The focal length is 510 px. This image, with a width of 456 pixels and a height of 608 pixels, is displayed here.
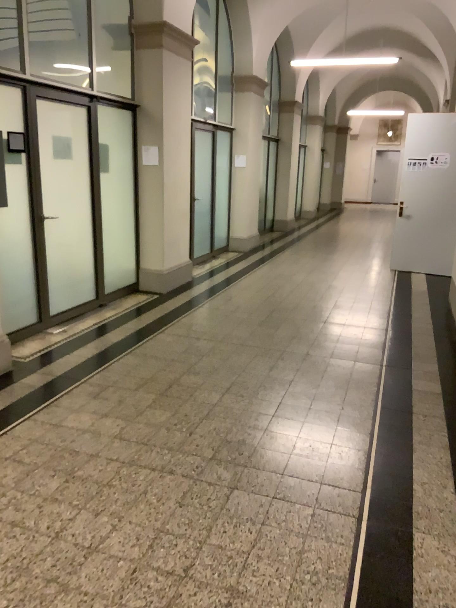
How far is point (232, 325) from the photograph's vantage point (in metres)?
4.97

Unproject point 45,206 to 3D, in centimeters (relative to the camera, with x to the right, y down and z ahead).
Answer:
(-165, -82, 460)

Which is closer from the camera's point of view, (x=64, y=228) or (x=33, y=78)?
(x=33, y=78)

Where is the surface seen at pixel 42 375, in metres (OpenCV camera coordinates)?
(-1.36, 0.57, 3.74)

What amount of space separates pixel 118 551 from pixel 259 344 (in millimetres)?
2601

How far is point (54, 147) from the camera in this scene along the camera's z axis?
15.2 feet

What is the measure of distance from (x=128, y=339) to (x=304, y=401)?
5.83 ft

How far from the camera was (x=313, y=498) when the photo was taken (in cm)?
246

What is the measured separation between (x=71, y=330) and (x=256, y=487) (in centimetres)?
269

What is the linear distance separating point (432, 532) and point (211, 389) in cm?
174

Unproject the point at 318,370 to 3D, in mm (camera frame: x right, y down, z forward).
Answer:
(716, 575, 3994)

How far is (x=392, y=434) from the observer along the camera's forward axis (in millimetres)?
3080

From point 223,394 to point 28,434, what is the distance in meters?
1.28

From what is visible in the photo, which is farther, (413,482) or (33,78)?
(33,78)

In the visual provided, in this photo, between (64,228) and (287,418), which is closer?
(287,418)

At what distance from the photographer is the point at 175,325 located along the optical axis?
193 inches

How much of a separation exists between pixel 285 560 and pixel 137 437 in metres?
1.21

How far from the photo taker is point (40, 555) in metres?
2.05

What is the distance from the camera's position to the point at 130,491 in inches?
97.1

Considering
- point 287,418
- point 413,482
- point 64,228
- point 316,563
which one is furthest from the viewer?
point 64,228

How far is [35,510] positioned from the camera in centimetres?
231

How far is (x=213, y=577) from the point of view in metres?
1.96

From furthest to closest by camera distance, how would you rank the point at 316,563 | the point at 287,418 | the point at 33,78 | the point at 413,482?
the point at 33,78
the point at 287,418
the point at 413,482
the point at 316,563
